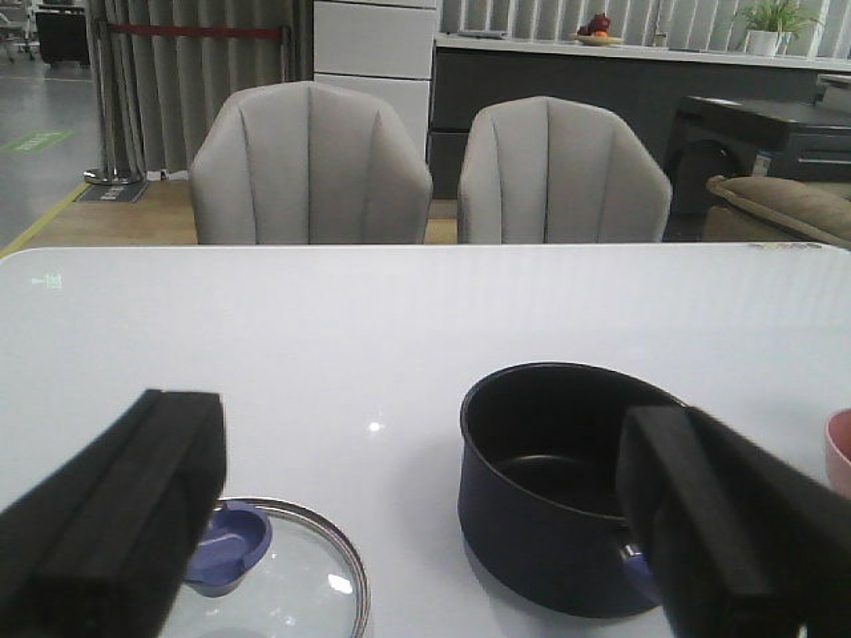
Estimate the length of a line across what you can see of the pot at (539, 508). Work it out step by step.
Actual size ≈ 17.4 cm
Opposite edges: (547, 606), (574, 365)
Size in pixels = √((574 − 547)² + (606 − 365)²) = 243 px
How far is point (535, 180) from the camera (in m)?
1.455
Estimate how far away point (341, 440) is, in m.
0.540
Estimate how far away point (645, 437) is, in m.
0.094
